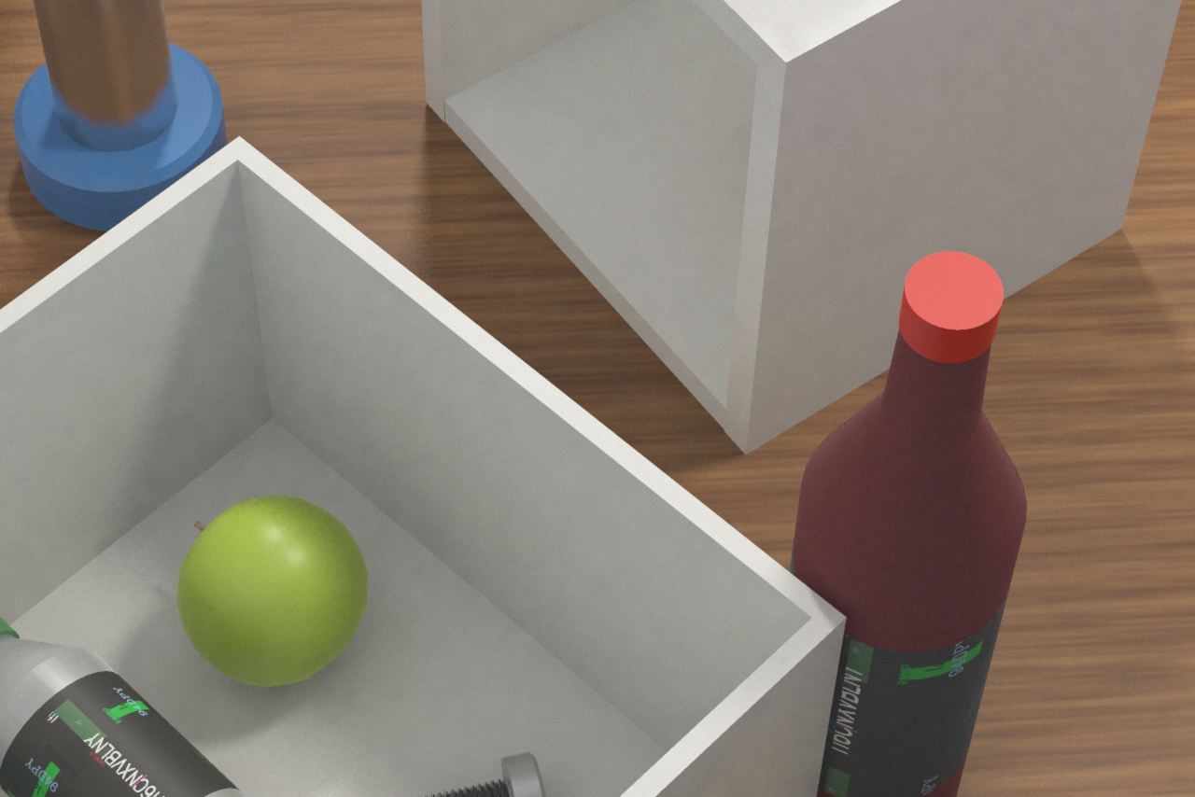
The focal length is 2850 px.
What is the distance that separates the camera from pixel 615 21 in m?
1.312

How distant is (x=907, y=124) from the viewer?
1079 millimetres

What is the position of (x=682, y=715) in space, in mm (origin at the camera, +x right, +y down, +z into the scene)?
(32, 119, 1073)

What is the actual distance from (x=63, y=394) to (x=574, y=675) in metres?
0.229

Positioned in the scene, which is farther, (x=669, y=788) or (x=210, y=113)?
(x=210, y=113)

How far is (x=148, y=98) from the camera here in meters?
1.218

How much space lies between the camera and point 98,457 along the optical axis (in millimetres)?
1109

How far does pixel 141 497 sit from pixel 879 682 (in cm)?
33.5

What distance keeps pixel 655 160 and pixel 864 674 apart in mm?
355

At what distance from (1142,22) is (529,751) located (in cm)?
37.8

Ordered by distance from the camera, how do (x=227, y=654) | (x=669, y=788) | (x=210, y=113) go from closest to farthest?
(x=669, y=788) < (x=227, y=654) < (x=210, y=113)

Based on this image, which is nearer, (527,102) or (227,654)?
(227,654)

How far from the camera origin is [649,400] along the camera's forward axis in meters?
1.206

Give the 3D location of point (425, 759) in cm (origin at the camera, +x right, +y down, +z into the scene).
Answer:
(-6.7, 14.0, 110.2)

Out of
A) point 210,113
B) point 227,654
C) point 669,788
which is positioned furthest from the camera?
point 210,113

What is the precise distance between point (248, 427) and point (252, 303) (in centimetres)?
7.6

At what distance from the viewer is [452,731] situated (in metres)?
1.109

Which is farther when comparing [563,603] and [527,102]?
[527,102]

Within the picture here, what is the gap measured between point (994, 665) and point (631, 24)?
36.0 cm

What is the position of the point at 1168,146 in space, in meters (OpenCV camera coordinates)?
(0.259, -0.115, 1.293)

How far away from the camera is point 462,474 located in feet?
3.561

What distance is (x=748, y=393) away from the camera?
1158 millimetres

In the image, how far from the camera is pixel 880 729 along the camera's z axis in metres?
1.007
